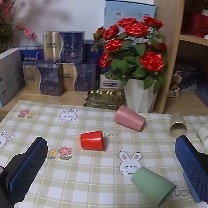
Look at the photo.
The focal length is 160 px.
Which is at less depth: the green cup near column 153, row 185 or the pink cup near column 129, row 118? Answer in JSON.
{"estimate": "green cup"}
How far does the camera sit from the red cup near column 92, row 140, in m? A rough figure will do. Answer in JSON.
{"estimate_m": 0.45}
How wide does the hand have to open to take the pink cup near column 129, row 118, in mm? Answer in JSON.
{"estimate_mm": 66}
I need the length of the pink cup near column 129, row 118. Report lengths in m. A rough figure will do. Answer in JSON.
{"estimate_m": 0.12}
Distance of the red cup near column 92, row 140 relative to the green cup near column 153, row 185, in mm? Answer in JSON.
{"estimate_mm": 220}
